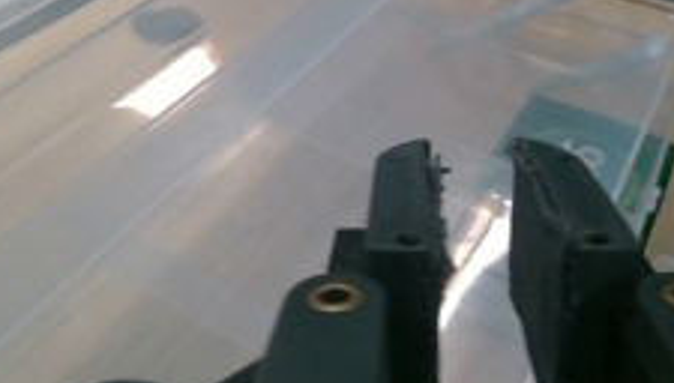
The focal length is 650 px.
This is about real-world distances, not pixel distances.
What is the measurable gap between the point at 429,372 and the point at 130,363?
0.260m

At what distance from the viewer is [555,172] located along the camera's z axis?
9.7 cm

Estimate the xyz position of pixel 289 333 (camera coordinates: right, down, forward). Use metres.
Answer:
(-0.005, 0.016, 0.074)

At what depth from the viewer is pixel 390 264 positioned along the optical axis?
0.084 meters

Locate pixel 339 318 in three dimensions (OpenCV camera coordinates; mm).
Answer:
(1, 14, 75)

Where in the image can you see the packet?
[579, 151]

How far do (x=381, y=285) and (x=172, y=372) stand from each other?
0.836 feet

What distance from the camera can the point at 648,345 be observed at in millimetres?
65

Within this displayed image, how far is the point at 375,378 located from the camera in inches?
2.59

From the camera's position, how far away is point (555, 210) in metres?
0.084

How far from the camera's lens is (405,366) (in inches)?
3.33

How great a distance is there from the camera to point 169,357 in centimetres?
31.7

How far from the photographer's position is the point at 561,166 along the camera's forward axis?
100mm
